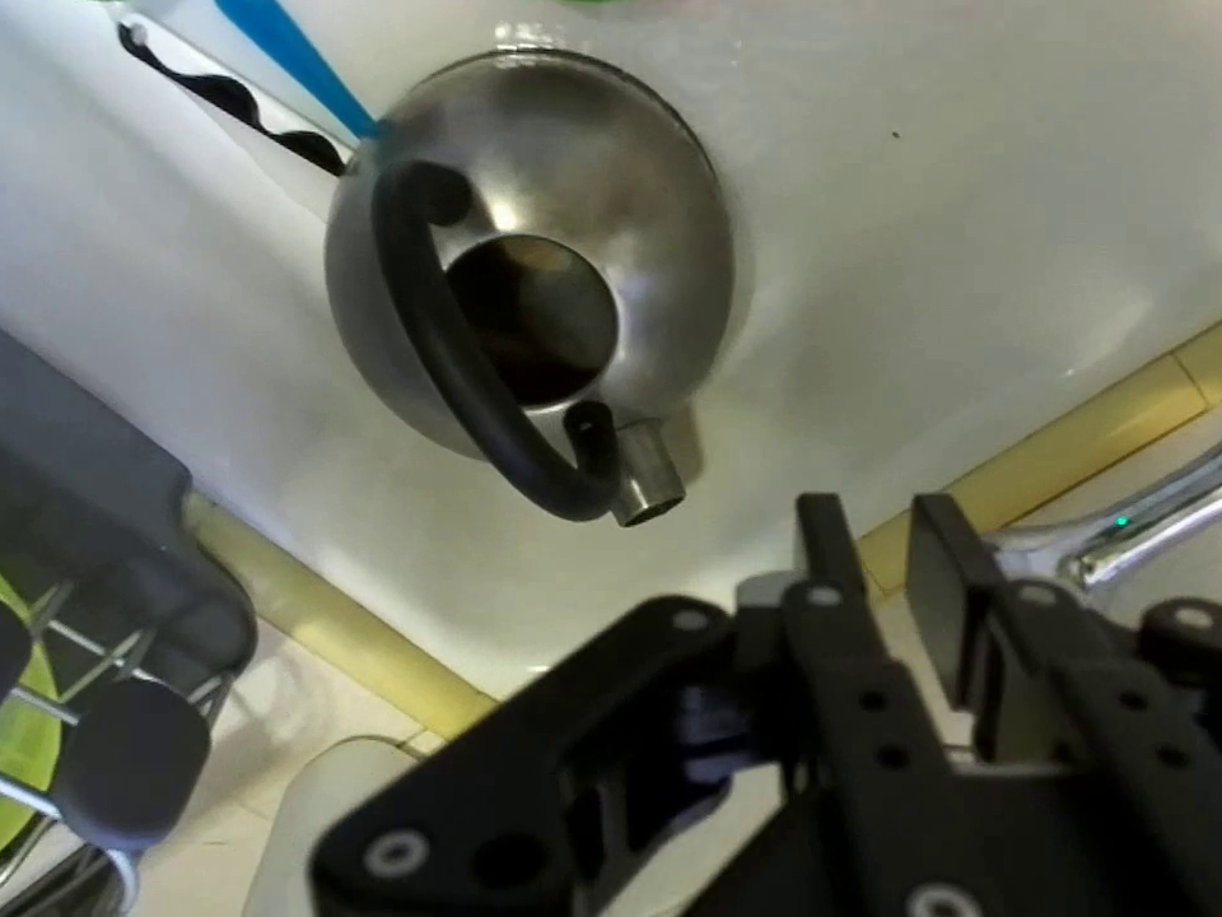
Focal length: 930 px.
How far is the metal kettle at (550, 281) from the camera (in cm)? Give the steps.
Actual span: about 18.2 cm
Edges: (329, 226), (726, 325)
Span in the image = sqrt((726 - 329)^2 + (325 - 226)^2) = 409 px
Distance from the camera = focal length * actual span / span in the image = 930 * 18.2 / 409 = 41.4 cm
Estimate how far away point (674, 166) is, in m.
0.43
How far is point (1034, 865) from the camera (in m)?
0.08
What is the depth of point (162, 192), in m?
0.43
